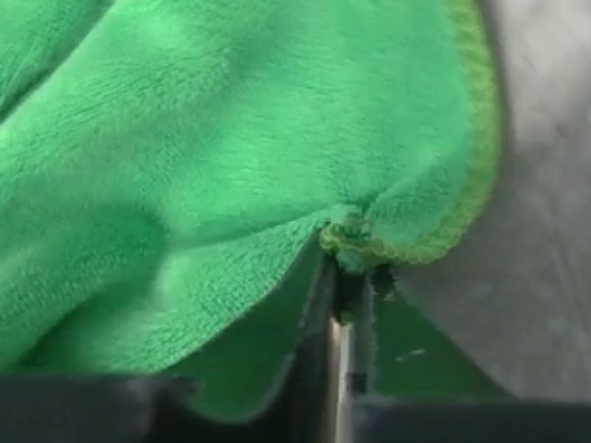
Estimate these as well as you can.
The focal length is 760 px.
larger camera distance point (x=387, y=391) or point (x=256, y=260): point (x=256, y=260)
measured distance point (x=572, y=49) to point (x=256, y=260): 73 mm
range to point (x=384, y=2): 140 mm
measured distance point (x=387, y=391) to point (x=572, y=312): 77 mm
